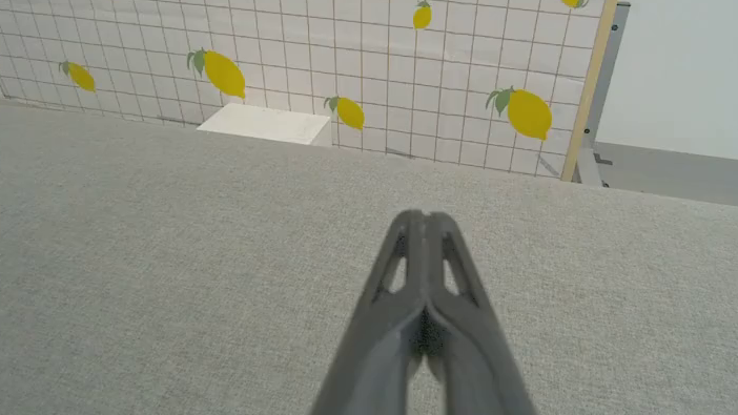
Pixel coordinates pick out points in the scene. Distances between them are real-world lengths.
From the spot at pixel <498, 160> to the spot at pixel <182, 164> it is 66 centimeters.
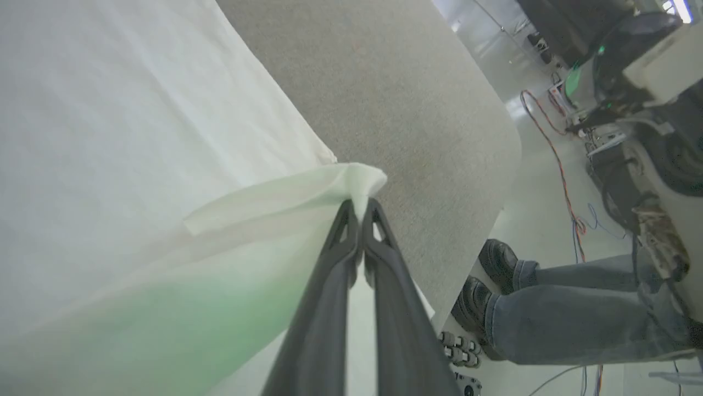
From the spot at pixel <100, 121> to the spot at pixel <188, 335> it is 12 centimeters.
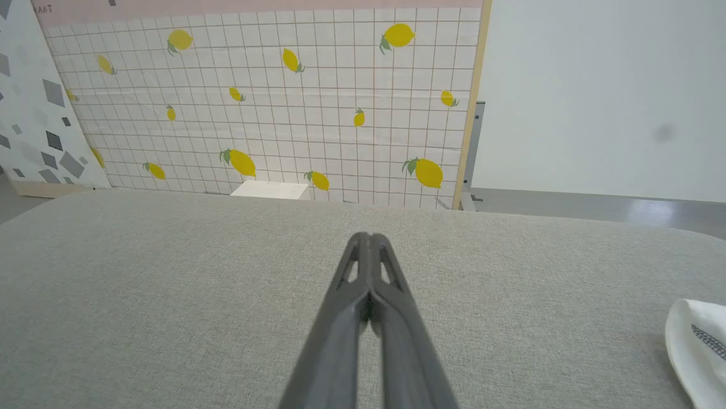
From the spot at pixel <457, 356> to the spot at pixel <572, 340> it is 10 centimeters.
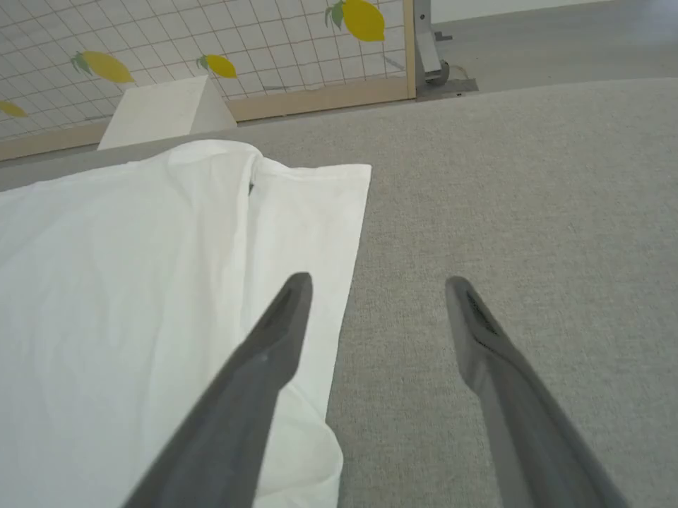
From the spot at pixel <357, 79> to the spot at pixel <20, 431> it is 83 centimeters.
